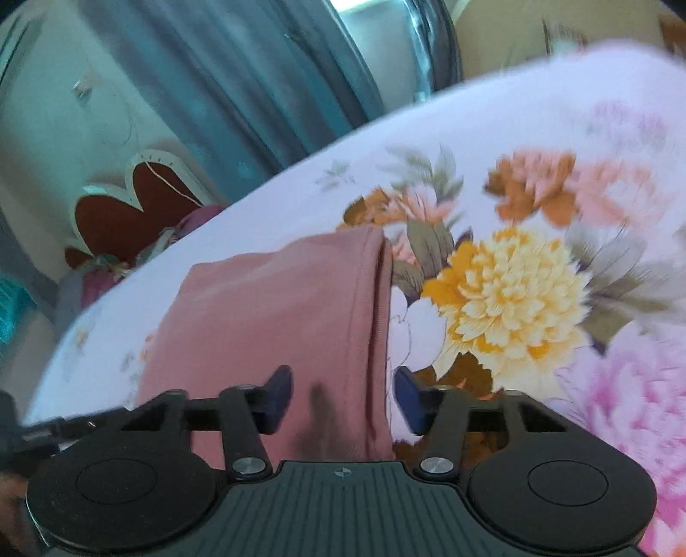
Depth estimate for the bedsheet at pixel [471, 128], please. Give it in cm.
Approximately 31.6 centimeters.
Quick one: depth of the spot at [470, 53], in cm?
Maybe 86.6 centimeters.
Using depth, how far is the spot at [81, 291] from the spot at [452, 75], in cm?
They're about 210.8 centimeters apart.
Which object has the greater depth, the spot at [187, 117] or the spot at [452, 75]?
The spot at [187, 117] sits farther back.
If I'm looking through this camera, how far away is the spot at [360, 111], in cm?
The depth is 106.6 centimeters.
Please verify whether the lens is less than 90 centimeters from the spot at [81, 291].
no
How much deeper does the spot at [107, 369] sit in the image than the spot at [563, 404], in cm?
29.5 centimeters.
